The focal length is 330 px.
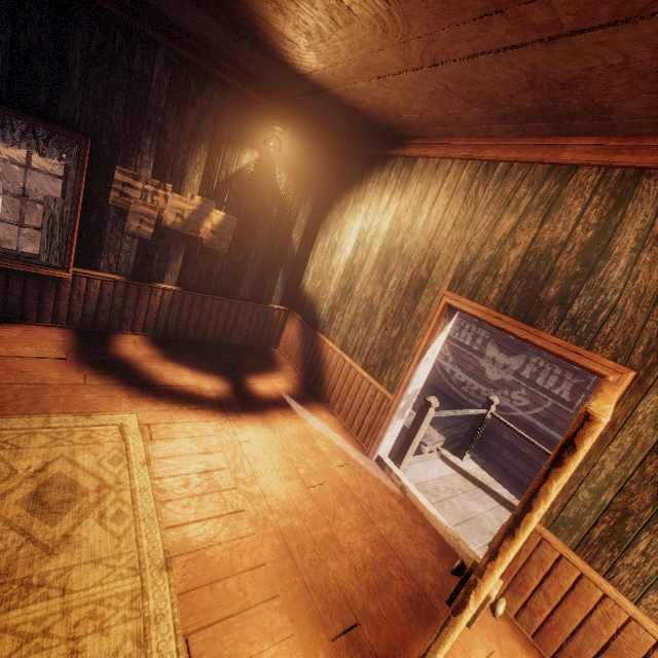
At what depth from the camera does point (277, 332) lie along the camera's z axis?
6414mm

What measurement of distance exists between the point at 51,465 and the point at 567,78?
15.5 feet

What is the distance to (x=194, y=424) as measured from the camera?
3.70 metres

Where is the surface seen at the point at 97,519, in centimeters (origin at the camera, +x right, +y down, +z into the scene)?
(-166, 137, 236)

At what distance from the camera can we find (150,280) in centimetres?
488

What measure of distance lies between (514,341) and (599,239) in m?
6.51

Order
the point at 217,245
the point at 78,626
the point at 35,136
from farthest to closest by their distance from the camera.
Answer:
the point at 217,245, the point at 35,136, the point at 78,626

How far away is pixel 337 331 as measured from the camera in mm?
5215

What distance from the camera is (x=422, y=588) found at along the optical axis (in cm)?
282

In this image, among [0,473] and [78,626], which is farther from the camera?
[0,473]

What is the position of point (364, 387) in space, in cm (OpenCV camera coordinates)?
(49, 80, 455)

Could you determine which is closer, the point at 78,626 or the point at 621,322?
the point at 78,626

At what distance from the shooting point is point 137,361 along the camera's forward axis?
4.43m

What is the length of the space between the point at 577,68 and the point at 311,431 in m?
4.19

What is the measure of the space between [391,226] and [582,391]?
20.4ft

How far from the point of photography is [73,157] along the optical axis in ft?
12.6

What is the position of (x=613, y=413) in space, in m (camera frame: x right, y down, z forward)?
(2.17, 0.65, 2.51)

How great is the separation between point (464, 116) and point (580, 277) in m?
1.89

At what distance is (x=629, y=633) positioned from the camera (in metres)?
2.28

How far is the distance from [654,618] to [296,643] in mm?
2412

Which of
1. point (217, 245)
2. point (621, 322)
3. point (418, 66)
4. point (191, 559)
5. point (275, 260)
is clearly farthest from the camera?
point (275, 260)

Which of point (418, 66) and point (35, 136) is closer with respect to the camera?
point (418, 66)

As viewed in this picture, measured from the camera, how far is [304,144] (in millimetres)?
5207
